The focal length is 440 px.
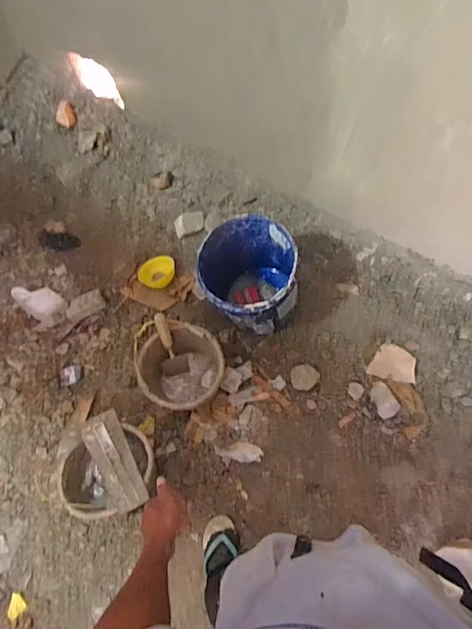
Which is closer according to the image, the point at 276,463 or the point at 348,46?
the point at 348,46

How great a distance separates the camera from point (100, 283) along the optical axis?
1647 millimetres

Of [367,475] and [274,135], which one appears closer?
[367,475]

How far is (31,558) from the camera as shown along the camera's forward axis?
122.3cm

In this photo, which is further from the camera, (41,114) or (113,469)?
(41,114)

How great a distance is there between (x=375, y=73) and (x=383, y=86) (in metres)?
0.034

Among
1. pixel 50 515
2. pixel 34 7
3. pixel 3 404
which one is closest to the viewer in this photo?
pixel 50 515

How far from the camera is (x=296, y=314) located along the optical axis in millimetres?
1561

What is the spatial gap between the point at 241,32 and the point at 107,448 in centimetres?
119.7

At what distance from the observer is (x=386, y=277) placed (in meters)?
1.561

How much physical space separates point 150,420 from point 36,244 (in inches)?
32.83

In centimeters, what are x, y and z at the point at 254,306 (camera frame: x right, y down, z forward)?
(5.3, -2.0, 123.7)

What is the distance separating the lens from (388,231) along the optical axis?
1.514 meters

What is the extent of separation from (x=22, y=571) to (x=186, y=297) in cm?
94.7

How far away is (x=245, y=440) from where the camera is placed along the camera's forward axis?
4.466 ft

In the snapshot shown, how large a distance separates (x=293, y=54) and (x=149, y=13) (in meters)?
0.571

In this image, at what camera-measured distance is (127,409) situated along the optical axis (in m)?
1.442

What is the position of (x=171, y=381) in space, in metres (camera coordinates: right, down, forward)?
(-0.206, 0.218, 1.429)

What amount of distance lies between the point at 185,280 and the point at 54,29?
3.726 feet

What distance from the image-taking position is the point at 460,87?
100.3 cm

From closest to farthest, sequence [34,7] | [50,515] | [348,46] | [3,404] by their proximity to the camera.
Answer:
[348,46] → [50,515] → [3,404] → [34,7]

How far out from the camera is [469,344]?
1.407 metres

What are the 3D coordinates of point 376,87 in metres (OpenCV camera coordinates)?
(0.354, -0.567, 1.116)
